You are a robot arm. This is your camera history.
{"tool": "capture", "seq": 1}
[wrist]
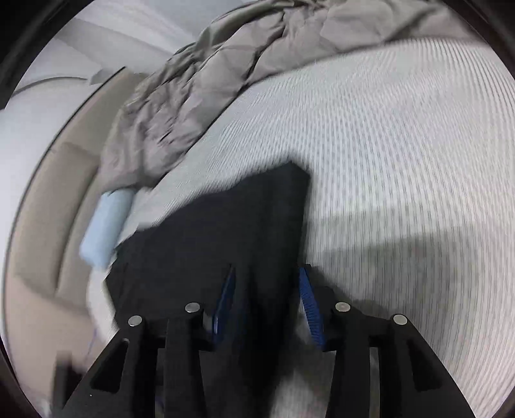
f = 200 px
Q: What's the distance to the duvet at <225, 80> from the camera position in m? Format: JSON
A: {"answer_m": 0.362}
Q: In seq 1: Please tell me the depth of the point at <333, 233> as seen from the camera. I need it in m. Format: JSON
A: {"answer_m": 0.138}
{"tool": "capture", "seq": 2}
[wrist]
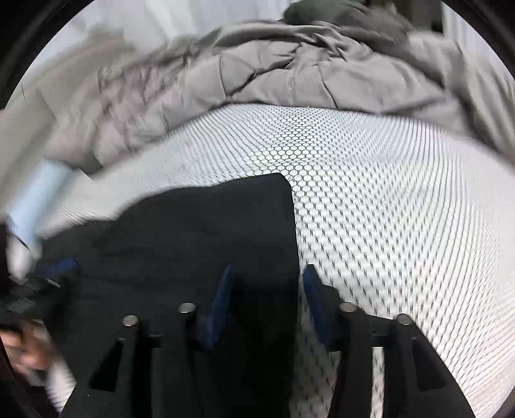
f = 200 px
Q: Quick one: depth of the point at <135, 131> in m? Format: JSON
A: {"answer_m": 0.342}
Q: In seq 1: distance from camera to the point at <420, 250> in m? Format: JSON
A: {"answer_m": 0.094}
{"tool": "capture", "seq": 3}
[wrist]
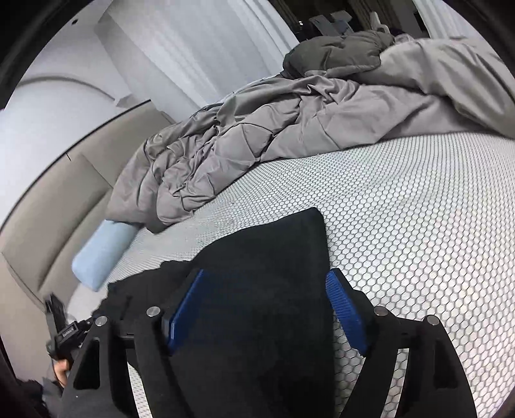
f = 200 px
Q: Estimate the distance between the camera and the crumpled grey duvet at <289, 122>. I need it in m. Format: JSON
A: {"answer_m": 0.442}
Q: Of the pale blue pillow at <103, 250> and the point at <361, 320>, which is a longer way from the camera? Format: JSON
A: {"answer": "pale blue pillow at <103, 250>"}
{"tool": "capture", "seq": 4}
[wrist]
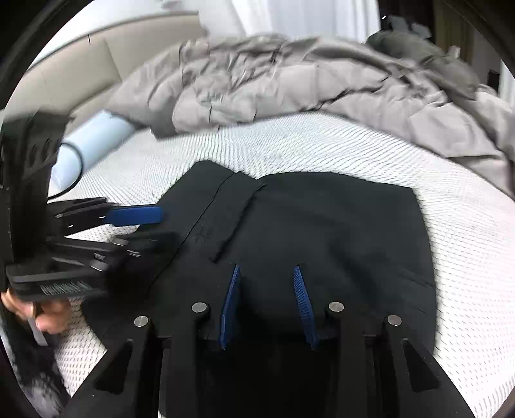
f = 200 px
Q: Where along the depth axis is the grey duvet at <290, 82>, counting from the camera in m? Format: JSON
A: {"answer_m": 0.362}
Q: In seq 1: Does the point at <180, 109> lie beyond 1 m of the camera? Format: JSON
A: {"answer": false}
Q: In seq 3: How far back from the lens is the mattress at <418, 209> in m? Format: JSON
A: {"answer_m": 0.182}
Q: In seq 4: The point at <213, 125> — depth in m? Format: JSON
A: {"answer_m": 0.400}
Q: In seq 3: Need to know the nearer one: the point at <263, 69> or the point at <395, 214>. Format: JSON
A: {"answer": "point at <395, 214>"}
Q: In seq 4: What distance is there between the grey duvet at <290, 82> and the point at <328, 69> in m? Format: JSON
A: {"answer_m": 0.098}
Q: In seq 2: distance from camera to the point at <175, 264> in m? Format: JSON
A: {"answer_m": 0.130}
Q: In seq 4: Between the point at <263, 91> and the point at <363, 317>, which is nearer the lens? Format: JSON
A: {"answer": "point at <363, 317>"}
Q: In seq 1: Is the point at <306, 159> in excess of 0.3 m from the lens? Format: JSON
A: {"answer": false}
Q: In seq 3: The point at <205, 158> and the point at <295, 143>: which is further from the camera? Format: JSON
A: {"answer": "point at <205, 158>"}
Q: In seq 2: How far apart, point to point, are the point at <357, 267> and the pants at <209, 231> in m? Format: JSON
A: {"answer_m": 0.114}
